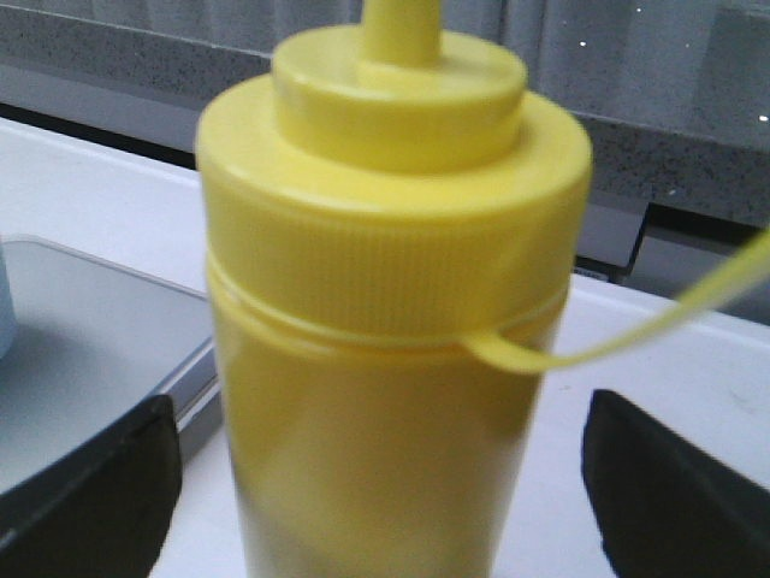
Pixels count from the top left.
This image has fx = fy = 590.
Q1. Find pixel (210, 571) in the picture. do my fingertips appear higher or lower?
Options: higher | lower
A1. higher

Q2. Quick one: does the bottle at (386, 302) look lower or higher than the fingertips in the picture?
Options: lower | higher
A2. higher

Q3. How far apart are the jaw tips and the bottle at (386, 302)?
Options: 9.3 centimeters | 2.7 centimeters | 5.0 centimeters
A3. 5.0 centimeters

